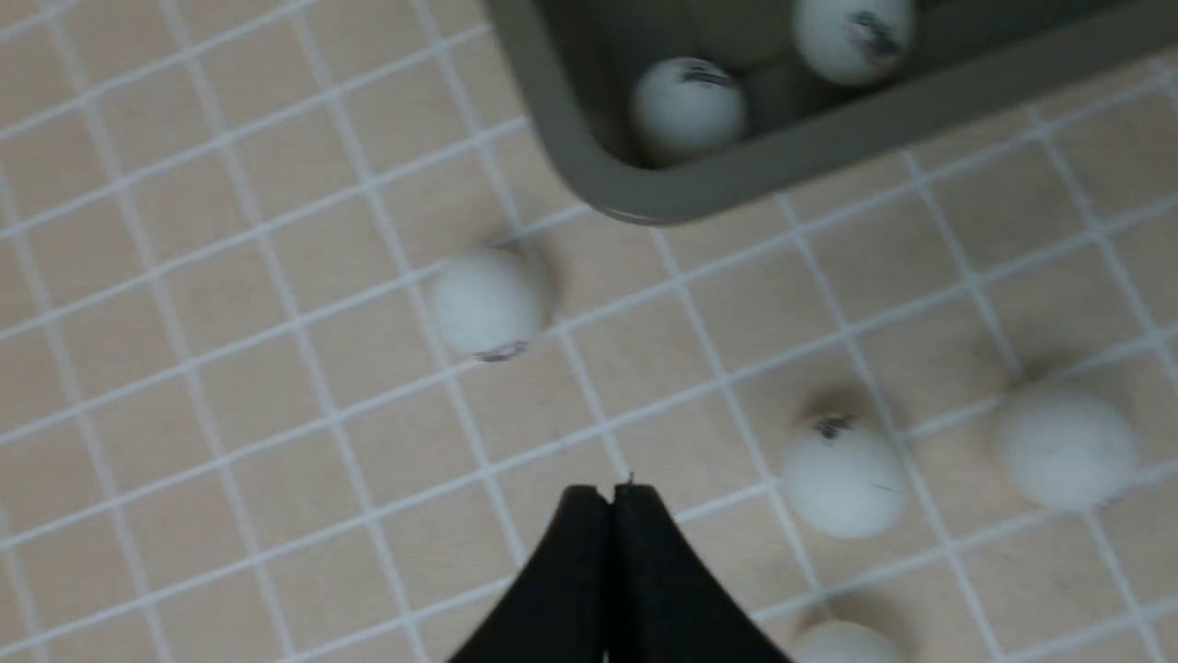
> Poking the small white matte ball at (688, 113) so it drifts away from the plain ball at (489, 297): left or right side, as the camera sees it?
left
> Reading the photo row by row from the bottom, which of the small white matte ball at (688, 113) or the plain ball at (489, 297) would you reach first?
the plain ball
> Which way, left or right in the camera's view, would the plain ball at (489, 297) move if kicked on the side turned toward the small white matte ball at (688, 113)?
left
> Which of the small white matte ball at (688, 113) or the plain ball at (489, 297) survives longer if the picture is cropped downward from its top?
the plain ball
